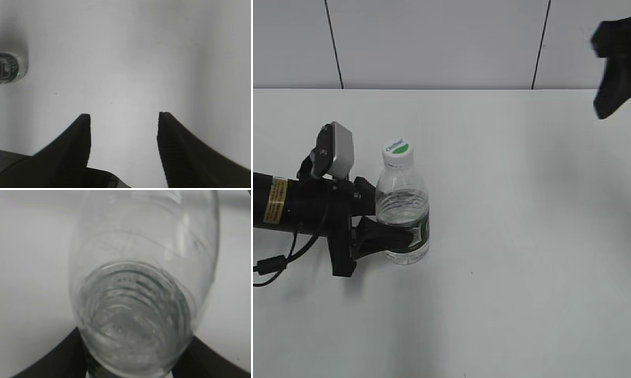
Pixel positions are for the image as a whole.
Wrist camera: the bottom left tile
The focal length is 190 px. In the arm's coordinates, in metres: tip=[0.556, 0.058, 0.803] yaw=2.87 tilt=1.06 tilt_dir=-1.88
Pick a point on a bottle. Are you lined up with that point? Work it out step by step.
Bottle: at (141, 292)
Where the gripper would land if it went straight down: (125, 357)
Offset right in the image ≈ 0.016 m
Offset up in the image ≈ 0.066 m
Image right, in the arm's axes = (cos(yaw), sin(yaw)) = (cos(2.87), sin(2.87)) = (-0.963, 0.268)
Image up, in the arm's axes = (-sin(yaw), cos(yaw)) = (-0.268, -0.963)
Move = offset right × image right + offset up × image up = 0.016 × (-0.963, 0.268) + 0.066 × (-0.268, -0.963) = (-0.033, -0.059) m
New position = tip + move = (0.556, 0.058) + (-0.033, -0.059) = (0.523, -0.001) m
Length of the move = √((-0.033)² + (-0.059)²) = 0.068 m
Lined up (within 0.02 m)? 0.068 ≥ 0.02, so no
